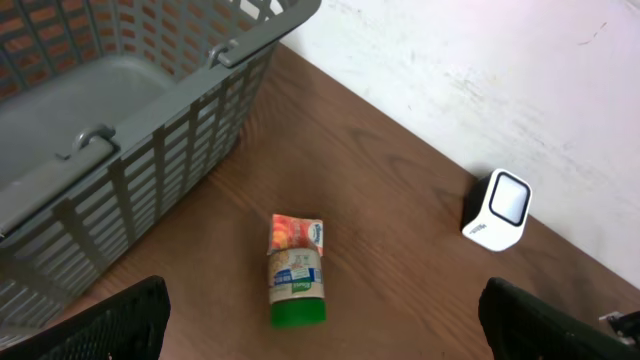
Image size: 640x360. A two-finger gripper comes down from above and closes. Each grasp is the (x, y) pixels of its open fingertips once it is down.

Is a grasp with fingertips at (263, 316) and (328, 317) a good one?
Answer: Yes

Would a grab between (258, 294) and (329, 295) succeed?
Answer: Yes

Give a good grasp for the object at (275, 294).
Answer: [[260, 289], [326, 286]]

